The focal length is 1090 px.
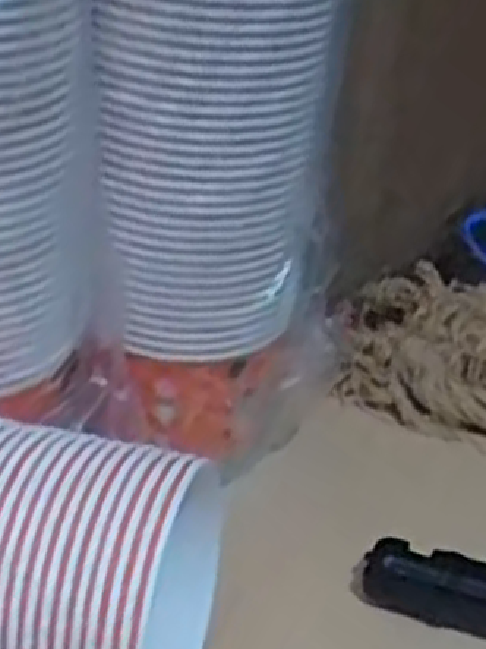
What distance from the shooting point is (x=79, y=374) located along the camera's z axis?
0.69m

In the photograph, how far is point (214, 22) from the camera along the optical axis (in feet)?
2.02

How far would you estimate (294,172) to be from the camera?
0.68 m

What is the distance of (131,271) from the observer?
68.4cm

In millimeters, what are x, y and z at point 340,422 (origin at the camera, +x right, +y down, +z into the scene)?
(80, 82, 897)

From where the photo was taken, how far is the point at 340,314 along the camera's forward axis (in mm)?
1065

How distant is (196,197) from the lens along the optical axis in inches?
26.34

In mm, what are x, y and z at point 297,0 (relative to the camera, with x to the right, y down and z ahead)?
(30, -177, 616)

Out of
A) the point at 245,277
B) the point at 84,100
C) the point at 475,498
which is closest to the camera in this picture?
the point at 84,100

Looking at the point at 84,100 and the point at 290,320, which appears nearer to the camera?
the point at 84,100

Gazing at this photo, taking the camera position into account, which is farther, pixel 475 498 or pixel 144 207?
pixel 475 498

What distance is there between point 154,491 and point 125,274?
0.519 feet

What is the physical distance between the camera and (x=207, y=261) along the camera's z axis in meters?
0.69

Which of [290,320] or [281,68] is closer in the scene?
[281,68]

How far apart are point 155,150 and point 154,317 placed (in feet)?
0.35

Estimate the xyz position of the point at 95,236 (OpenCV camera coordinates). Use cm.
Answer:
(-9.0, -5.3, 67.0)

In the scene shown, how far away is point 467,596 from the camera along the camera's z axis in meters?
0.72

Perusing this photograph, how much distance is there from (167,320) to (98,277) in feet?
0.17

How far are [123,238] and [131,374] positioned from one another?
91 mm

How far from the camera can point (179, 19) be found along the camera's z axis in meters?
0.62

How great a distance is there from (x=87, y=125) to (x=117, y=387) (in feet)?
0.52

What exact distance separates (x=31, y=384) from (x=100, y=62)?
0.19 m

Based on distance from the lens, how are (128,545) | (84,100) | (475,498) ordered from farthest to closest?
(475,498)
(84,100)
(128,545)
